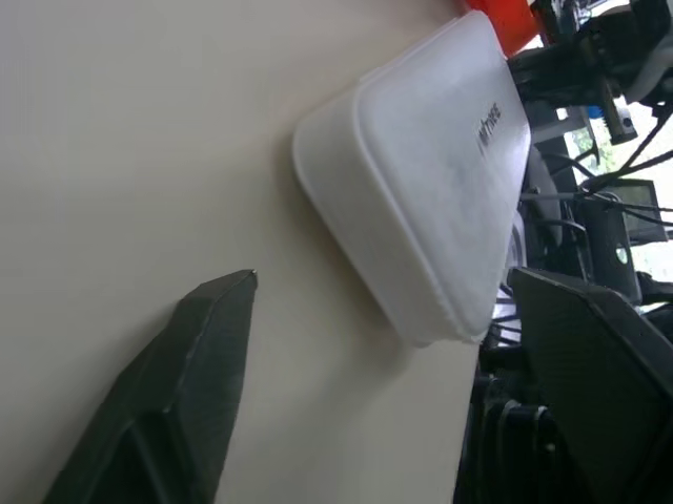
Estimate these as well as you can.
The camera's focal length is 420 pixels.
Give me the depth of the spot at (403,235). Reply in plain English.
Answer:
Estimated at 10.9 centimetres.
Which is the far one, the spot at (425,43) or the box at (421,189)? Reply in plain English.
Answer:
The spot at (425,43), by depth.
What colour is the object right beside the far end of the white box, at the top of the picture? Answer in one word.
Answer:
Red
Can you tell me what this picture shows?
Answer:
A white, rounded-corner box with dark lettering sits on a pale surface between two dark gripper fingers, with a cluttered area of cables and equipment in the background.
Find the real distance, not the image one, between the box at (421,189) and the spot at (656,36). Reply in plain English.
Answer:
Just about 23.7 centimetres.
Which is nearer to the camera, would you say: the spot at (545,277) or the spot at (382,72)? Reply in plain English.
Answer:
The spot at (545,277), by the look of it.
